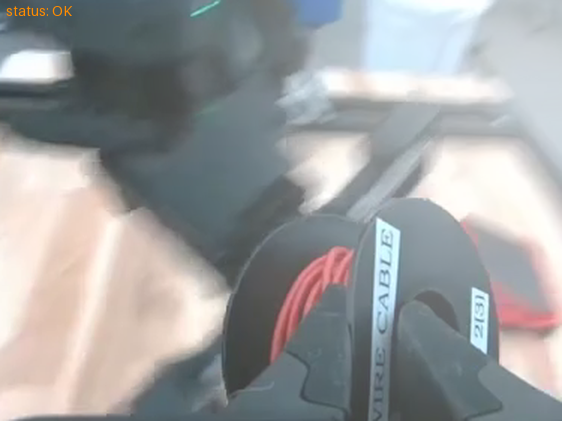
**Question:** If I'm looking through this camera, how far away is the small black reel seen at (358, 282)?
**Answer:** The camera is 9.3cm from the small black reel seen at (358, 282).

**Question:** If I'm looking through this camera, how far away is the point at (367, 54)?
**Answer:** The camera is 178.2cm from the point at (367, 54).

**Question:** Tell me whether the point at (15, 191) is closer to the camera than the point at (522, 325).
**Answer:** No.

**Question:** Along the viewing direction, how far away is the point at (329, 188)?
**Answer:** I'd say 57.2cm.

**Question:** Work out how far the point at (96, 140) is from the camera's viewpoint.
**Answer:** 21.7cm from the camera.

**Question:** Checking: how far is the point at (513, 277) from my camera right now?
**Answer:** That's 44.1cm.

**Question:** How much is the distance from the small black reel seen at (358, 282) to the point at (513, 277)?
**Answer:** Close to 40.7cm.

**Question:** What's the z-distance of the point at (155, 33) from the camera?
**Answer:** Estimated at 18.3cm.

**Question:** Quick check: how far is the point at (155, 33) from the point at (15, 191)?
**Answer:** Roughly 41.9cm in a straight line.

